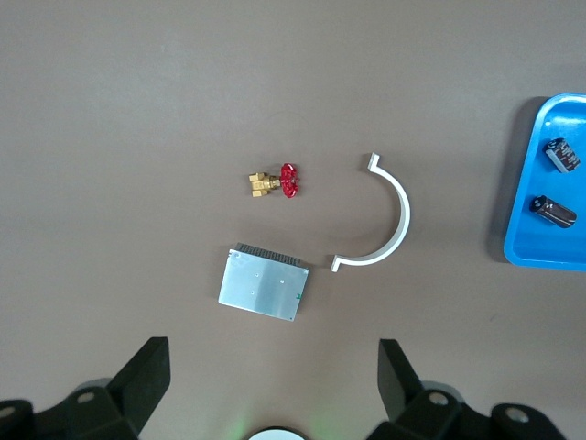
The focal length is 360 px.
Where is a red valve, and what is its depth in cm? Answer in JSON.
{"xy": [287, 179], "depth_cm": 52.4}
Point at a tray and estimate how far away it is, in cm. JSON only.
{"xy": [536, 243], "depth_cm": 58.5}
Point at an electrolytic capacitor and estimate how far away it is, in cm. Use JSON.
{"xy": [558, 214], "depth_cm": 54.5}
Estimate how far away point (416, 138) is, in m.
0.547
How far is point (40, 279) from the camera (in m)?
0.622
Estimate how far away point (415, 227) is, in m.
0.585
